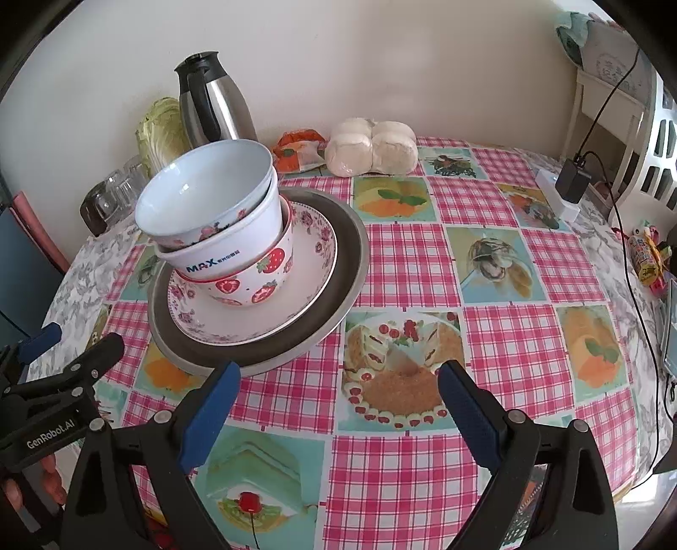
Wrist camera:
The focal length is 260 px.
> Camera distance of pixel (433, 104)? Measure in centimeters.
43.8 cm
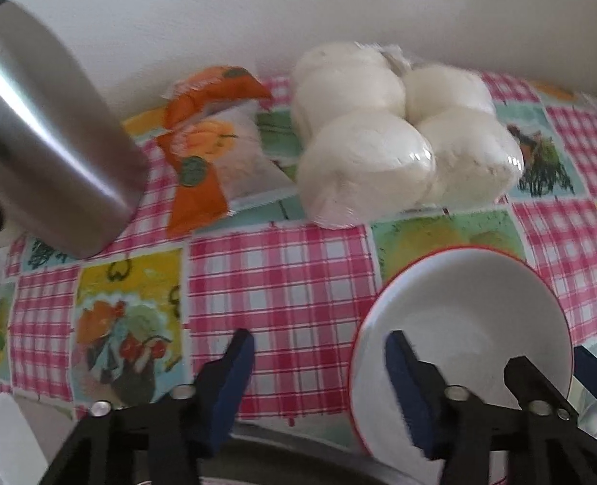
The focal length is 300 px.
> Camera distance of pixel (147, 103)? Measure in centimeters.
29.9 cm
